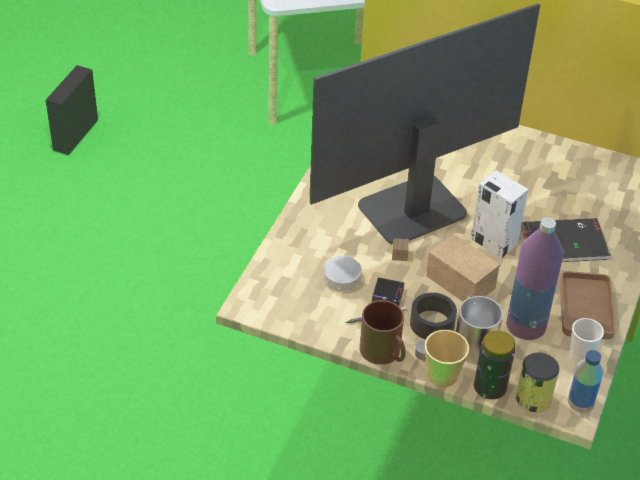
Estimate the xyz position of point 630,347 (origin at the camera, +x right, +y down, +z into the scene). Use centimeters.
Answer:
(87.1, 30.1, 366.9)

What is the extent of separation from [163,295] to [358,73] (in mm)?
1289

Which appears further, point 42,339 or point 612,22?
point 42,339

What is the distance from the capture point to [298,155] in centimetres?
419.9

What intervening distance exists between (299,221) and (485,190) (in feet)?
1.466

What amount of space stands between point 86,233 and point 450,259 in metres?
1.440

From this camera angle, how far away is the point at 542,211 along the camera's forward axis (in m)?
3.105

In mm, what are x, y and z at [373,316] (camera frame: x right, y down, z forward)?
(113, 162, 2772)

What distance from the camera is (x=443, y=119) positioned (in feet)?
9.610

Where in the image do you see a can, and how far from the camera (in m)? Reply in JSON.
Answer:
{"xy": [537, 382], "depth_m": 2.610}

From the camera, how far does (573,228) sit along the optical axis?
304.9 cm

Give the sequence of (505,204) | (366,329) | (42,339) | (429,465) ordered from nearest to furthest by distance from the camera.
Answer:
(366,329) → (505,204) → (429,465) → (42,339)

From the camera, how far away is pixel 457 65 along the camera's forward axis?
2834 mm

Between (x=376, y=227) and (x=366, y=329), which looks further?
(x=376, y=227)

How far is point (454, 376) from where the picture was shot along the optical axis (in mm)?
2696

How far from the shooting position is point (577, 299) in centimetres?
290.4

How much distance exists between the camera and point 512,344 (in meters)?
2.614

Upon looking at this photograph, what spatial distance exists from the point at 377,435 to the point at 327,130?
101.2 cm
